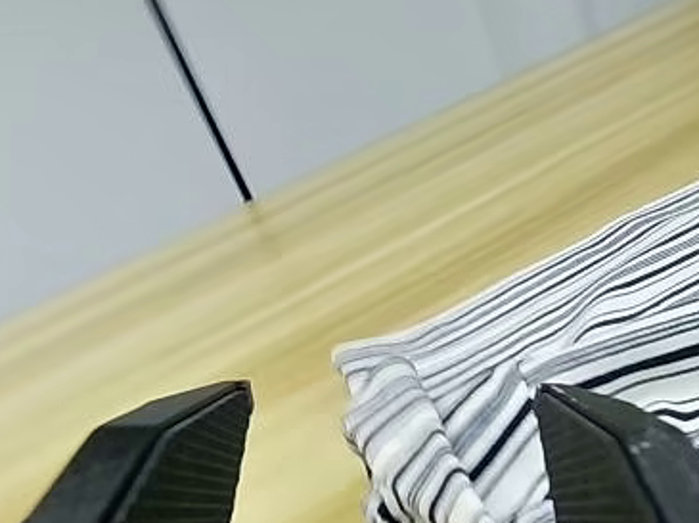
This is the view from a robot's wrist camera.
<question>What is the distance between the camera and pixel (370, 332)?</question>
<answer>~321 millimetres</answer>
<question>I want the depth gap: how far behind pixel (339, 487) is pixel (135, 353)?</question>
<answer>~270 millimetres</answer>
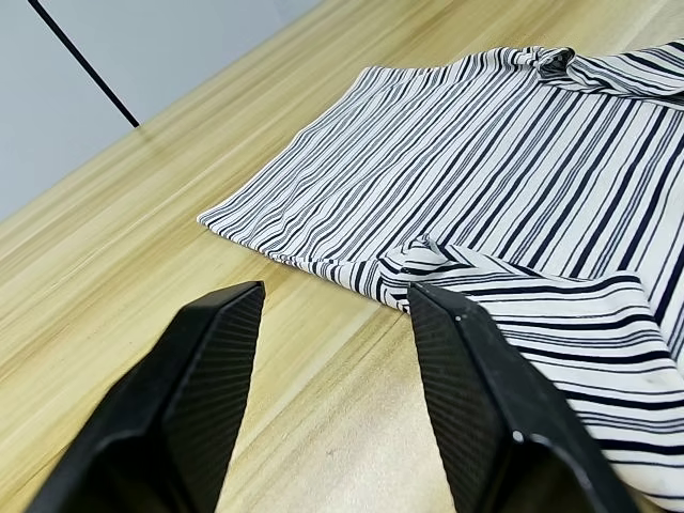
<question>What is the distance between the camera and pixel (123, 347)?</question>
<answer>~263 millimetres</answer>
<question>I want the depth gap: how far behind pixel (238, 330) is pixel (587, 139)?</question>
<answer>~148 millimetres</answer>
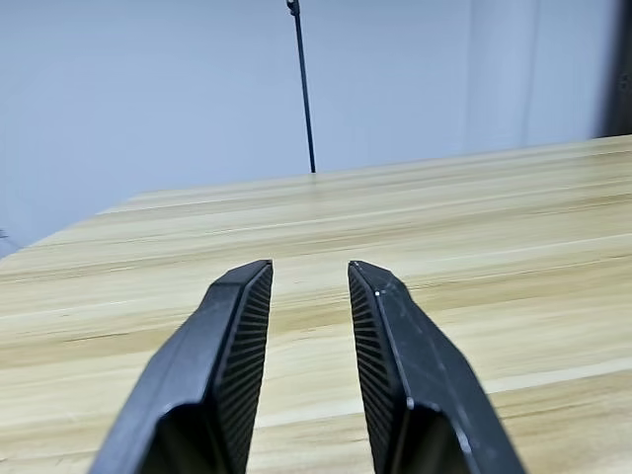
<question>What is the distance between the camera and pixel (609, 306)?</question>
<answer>~215 millimetres</answer>
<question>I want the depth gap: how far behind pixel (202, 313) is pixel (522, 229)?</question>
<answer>~285 millimetres</answer>
